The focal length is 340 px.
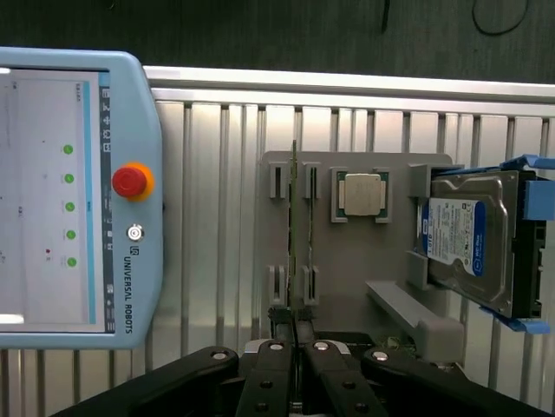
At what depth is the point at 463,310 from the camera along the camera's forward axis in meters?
0.393

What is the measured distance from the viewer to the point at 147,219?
33.5 centimetres

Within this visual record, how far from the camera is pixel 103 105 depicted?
32.7 centimetres

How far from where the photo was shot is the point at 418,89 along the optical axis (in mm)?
373

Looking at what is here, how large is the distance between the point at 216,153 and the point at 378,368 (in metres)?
0.312

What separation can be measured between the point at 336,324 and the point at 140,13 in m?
1.285

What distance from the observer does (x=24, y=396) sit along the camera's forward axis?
0.381 metres

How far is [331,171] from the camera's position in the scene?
36.0 centimetres

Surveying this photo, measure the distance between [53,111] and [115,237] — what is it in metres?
0.136

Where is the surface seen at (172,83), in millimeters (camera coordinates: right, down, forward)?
(-113, -139, 368)

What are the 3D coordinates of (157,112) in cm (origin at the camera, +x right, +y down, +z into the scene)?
(-11.8, -9.9, 33.6)

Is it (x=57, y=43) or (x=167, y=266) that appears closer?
(x=167, y=266)

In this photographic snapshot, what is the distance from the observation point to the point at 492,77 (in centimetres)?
125.4

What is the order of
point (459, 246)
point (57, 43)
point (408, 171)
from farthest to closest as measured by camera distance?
point (57, 43), point (408, 171), point (459, 246)

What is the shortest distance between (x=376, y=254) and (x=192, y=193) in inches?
8.38

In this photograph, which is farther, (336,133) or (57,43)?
(57,43)

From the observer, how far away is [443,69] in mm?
1244

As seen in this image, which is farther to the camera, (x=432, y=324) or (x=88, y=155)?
(x=88, y=155)

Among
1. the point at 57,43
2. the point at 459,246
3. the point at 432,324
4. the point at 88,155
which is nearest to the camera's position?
the point at 432,324

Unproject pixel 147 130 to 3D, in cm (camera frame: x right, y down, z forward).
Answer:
(-12.4, -7.9, 32.8)

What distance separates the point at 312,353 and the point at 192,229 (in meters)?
0.291

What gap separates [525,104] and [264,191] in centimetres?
31.0

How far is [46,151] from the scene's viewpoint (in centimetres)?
33.1
